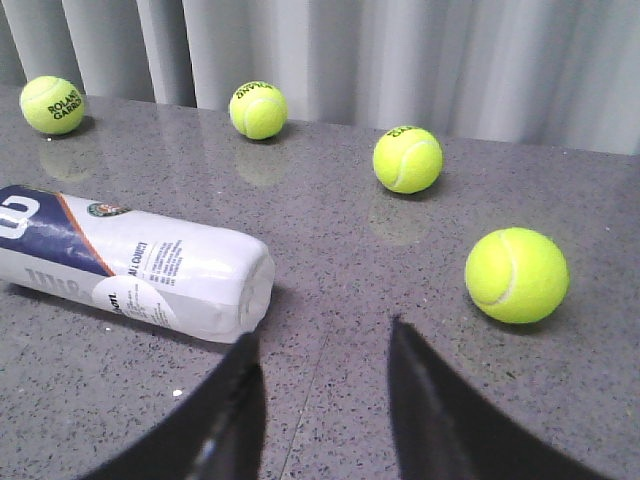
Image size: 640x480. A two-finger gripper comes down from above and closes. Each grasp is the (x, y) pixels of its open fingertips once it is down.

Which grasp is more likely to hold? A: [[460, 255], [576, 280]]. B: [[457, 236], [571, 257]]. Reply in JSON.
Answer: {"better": "A", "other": "misses"}

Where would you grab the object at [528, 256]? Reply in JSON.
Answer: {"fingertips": [[455, 270], [580, 291]]}

